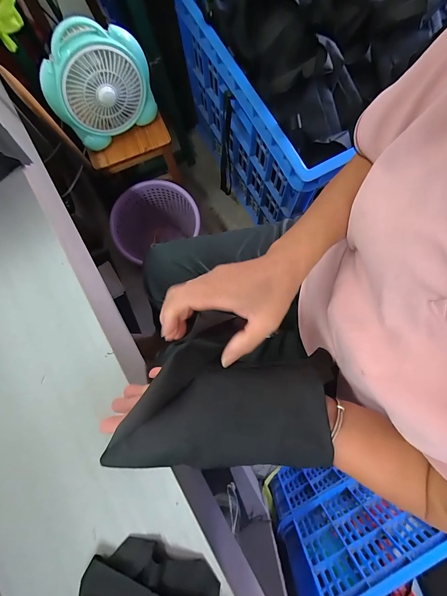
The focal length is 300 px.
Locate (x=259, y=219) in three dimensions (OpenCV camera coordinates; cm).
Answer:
(13.0, -28.3, 107.9)

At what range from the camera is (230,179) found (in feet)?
3.562

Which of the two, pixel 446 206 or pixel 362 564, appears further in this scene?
pixel 362 564

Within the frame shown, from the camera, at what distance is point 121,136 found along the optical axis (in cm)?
79.9

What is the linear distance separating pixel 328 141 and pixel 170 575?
766 millimetres

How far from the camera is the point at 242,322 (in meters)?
0.300

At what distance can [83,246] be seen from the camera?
53.8 centimetres

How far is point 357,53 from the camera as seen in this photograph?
669 millimetres

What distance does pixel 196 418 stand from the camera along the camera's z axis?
26.4 centimetres

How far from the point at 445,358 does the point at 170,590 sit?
1.273 ft

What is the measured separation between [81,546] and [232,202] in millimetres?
1115

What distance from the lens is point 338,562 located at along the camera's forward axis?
0.566m

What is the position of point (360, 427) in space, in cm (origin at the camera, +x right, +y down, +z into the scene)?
(13.9, 13.1, 30.3)

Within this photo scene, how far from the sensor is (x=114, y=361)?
41.0 cm

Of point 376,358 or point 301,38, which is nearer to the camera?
point 376,358

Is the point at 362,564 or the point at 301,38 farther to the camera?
the point at 301,38

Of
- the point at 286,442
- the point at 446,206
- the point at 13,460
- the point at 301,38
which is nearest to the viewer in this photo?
the point at 446,206

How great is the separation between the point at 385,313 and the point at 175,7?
939 millimetres

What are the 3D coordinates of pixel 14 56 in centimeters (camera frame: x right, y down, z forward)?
(-47.4, -54.8, 67.8)

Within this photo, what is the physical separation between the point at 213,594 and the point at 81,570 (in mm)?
161

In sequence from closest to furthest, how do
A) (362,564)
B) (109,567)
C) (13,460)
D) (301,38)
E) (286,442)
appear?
(286,442) < (109,567) < (13,460) < (362,564) < (301,38)

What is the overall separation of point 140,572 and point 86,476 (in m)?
0.126

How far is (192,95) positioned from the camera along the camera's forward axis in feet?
3.370
